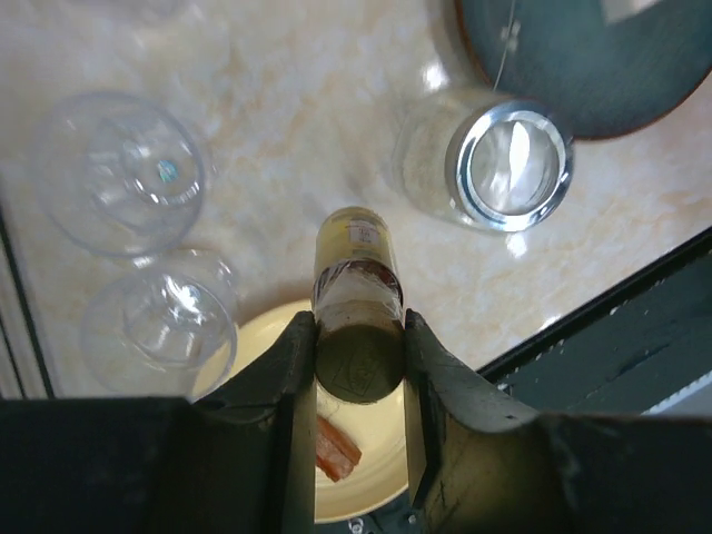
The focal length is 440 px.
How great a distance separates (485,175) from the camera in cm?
23.1

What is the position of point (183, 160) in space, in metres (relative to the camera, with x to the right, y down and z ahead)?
(-0.124, -0.074, 0.300)

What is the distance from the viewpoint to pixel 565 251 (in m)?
0.362

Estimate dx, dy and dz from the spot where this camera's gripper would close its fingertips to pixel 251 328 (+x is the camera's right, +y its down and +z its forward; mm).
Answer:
(-81, 25, 167)

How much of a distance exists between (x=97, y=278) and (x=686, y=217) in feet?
1.571

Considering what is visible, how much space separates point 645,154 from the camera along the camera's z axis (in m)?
0.350

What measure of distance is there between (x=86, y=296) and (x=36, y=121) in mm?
121

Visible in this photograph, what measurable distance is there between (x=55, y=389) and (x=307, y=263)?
0.217m

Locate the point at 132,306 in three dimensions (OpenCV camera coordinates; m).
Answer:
(-0.170, 0.029, 0.321)

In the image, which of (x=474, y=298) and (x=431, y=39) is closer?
(x=431, y=39)

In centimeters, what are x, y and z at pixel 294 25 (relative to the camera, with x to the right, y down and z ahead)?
(-4.5, -16.2, 28.8)

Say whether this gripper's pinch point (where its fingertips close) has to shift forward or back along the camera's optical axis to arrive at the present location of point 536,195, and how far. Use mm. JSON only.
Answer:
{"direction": "forward", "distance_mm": 87}

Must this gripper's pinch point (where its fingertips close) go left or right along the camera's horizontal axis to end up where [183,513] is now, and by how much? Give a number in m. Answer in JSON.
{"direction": "left", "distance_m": 0.017}

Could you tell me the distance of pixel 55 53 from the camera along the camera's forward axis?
0.893 ft

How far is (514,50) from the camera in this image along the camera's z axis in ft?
0.990

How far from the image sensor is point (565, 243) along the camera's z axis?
36.1 cm

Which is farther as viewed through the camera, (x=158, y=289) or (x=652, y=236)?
(x=652, y=236)

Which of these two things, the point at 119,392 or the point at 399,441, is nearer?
the point at 119,392

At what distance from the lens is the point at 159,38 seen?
0.279 m

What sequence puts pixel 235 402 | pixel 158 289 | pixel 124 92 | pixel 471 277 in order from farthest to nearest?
pixel 471 277 → pixel 158 289 → pixel 124 92 → pixel 235 402

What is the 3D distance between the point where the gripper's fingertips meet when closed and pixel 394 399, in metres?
0.241

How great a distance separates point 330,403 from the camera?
360 millimetres

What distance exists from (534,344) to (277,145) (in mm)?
273

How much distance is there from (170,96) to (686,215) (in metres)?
0.422

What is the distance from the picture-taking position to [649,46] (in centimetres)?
31.4

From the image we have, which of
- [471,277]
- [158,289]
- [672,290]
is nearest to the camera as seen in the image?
[158,289]

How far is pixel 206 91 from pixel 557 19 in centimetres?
25.1
